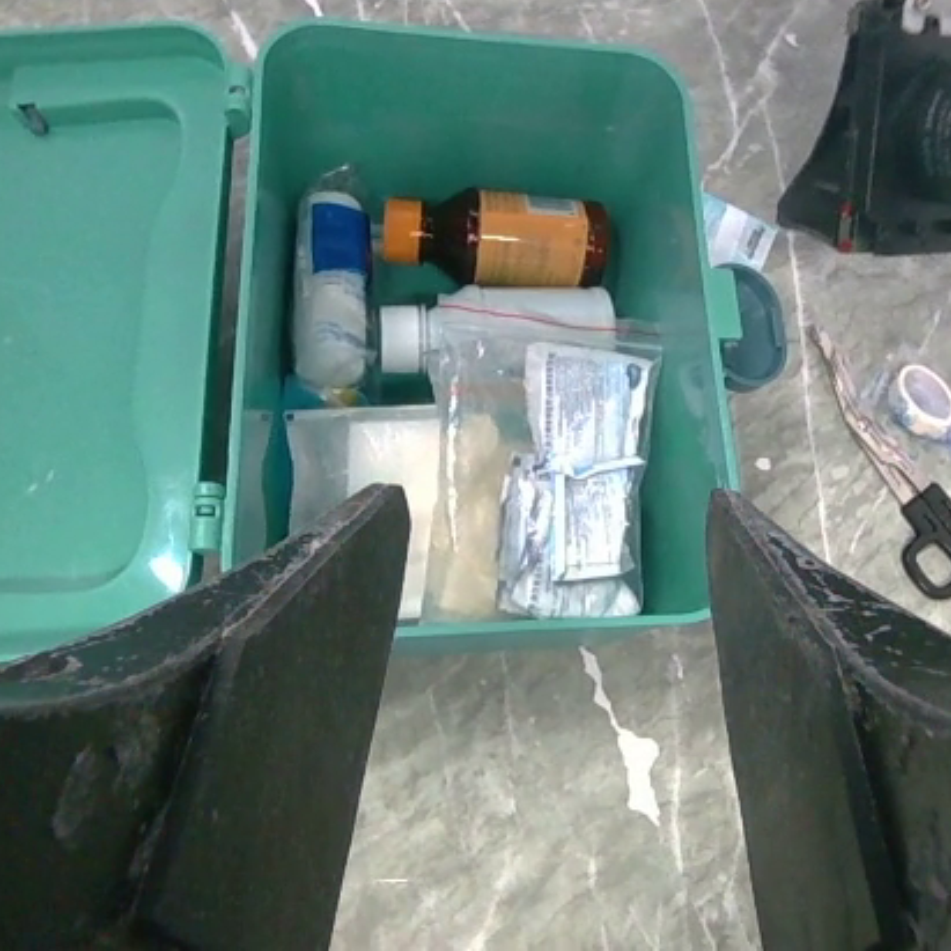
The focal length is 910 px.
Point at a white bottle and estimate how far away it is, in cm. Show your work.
Position in the image: (410, 332)
Edges: (381, 339), (609, 303)
Size in pixels = sqrt((609 - 381)^2 + (339 - 303)^2) = 231 px
Real size ≈ 9.8 cm
Depth = focal length * real size / size in pixels = 910 * 9.8 / 231 = 38.6 cm
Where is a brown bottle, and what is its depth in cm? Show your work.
Position in the image: (503, 239)
Edges: (385, 238), (609, 238)
Size in pixels = 609 - 385 = 224 px
Real size ≈ 9.9 cm
Depth = focal length * real size / size in pixels = 910 * 9.9 / 224 = 40.2 cm
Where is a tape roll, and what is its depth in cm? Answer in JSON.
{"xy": [924, 406], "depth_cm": 44.6}
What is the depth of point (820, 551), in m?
0.428
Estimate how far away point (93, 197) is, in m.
0.317
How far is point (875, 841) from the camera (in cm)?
6.5
